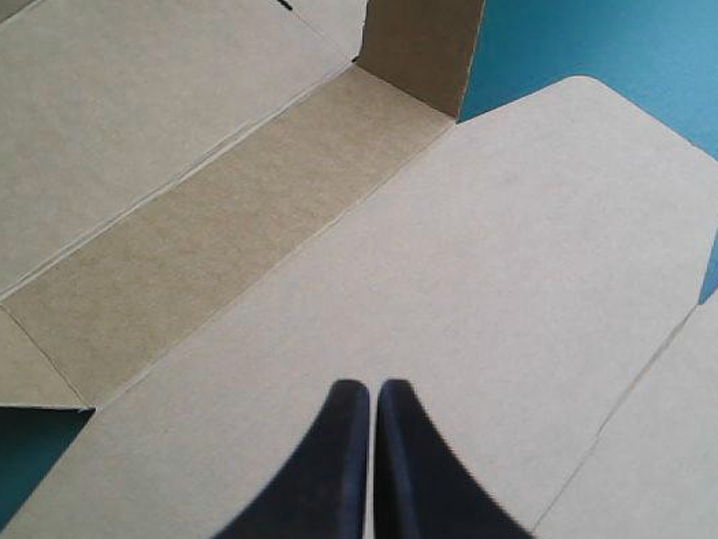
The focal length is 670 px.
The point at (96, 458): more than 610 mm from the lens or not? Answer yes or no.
no

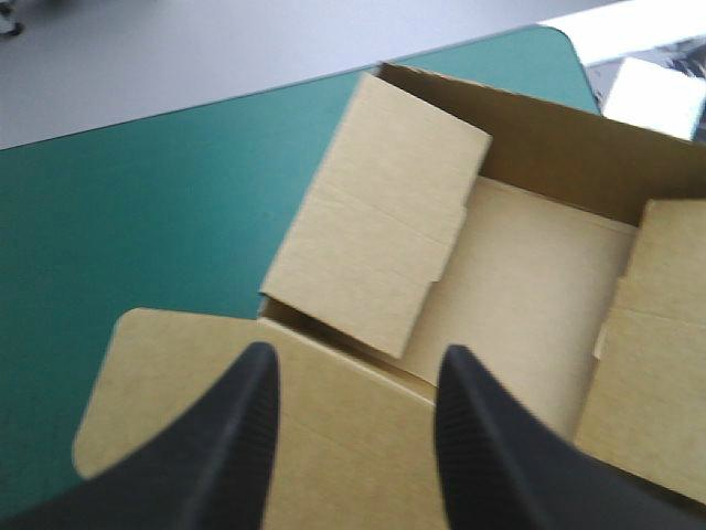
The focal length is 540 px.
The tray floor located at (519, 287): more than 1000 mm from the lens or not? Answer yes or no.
no

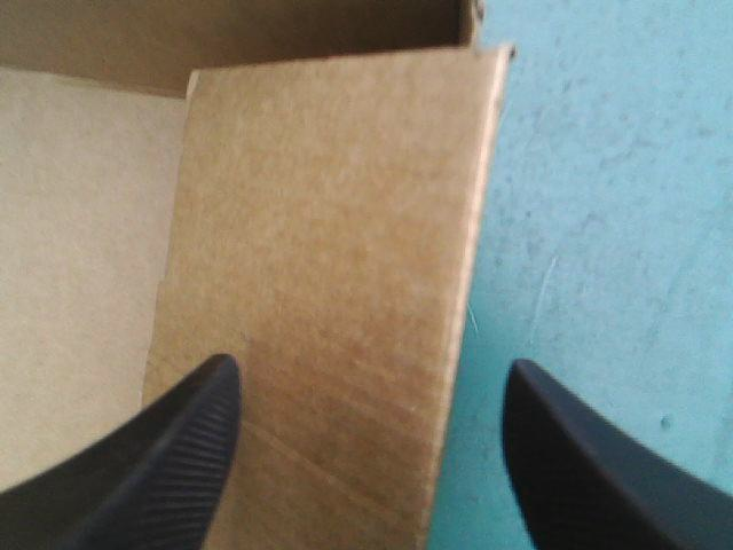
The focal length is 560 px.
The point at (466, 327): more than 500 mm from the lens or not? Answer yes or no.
no

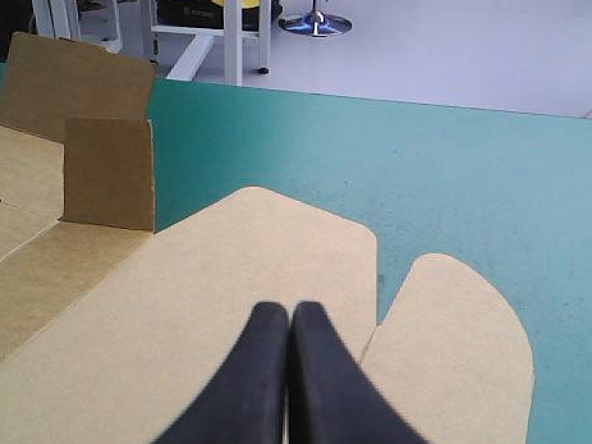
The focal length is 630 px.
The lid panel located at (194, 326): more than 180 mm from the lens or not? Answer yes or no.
yes

